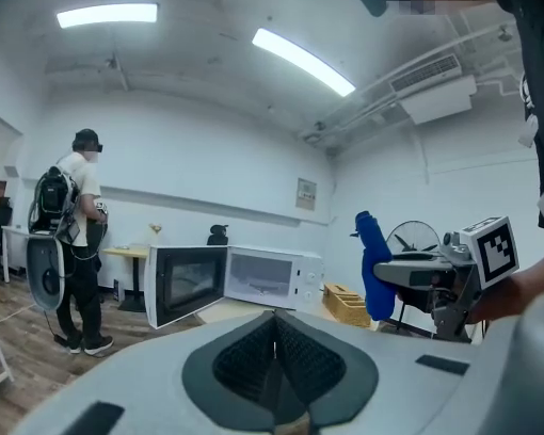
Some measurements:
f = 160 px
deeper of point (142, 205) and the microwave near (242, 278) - Point (142, 205)
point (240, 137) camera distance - 2.51 m
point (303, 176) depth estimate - 3.04 m
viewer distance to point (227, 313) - 0.54 m
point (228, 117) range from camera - 2.43 m
